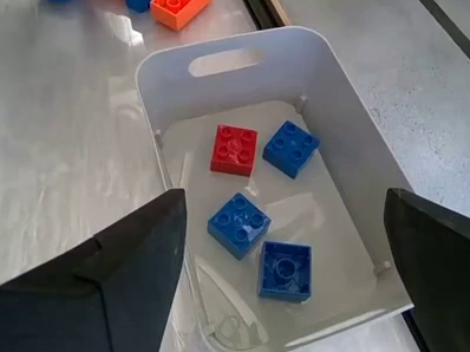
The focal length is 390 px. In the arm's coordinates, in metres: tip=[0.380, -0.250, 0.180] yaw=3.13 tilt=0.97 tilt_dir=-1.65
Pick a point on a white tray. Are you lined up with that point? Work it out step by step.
White tray: pixel (221, 57)
Where the gripper would land if lowered straight down: (237, 322)
Offset right in the image ≈ -0.020 m
Offset up in the image ≈ 0.174 m
Image right, in the arm's axes = (cos(yaw), sin(yaw)) = (cos(3.13), sin(3.13)) = (-1.000, 0.012)
Image up, in the arm's axes = (-sin(yaw), cos(yaw)) = (-0.012, -1.000)
Move = offset right · image right + offset up · image up = -0.020 · (-1.000, 0.012) + 0.174 · (-0.012, -1.000) = (0.018, -0.174) m
Target = tip + move = (0.380, -0.250) + (0.018, -0.174) = (0.398, -0.424) m
Length of the move = √(0.018² + (-0.174)²) = 0.175 m
Lined up (within 0.02 m)? 0.175 ≥ 0.02, so no
